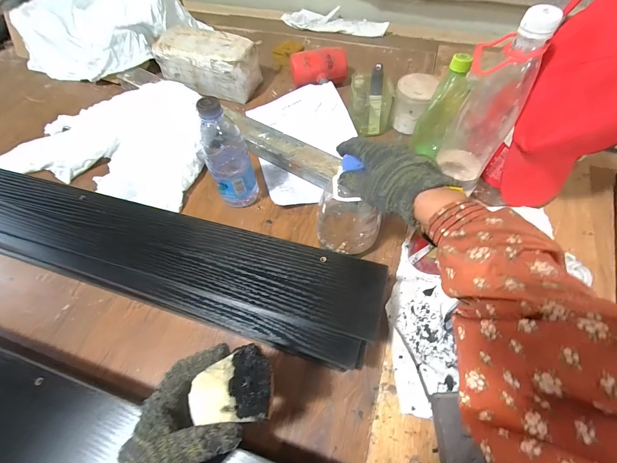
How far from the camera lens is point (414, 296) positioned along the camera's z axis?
0.427 meters

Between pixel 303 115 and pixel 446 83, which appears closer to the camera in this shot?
pixel 446 83

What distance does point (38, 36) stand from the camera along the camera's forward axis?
2.085ft

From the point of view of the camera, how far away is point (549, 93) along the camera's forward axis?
1.060 ft

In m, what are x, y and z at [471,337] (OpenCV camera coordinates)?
(0.131, 0.085, 0.229)

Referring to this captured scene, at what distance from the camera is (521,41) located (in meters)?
0.298

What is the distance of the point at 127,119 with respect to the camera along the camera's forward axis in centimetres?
56.4

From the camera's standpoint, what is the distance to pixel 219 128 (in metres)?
0.392

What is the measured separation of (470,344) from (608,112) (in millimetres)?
293

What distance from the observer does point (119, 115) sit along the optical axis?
1.847 ft

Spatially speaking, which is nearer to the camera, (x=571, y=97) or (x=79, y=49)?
(x=571, y=97)

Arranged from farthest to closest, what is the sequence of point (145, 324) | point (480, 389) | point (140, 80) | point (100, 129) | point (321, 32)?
1. point (321, 32)
2. point (140, 80)
3. point (100, 129)
4. point (145, 324)
5. point (480, 389)

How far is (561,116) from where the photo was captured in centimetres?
32.6

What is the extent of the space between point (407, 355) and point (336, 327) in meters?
0.111

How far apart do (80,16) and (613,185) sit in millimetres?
1120

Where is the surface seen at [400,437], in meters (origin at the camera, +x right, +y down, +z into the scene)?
(0.109, 0.246, 0.340)

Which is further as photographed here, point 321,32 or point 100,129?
point 321,32

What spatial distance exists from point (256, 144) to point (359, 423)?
1.566ft

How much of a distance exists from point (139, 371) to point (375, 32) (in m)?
0.954

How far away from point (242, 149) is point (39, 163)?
0.439 meters

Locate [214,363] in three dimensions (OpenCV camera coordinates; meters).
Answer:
(-0.087, 0.122, 0.263)

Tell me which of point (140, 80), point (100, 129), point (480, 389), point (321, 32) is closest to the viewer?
point (480, 389)

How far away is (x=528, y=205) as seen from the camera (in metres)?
0.477
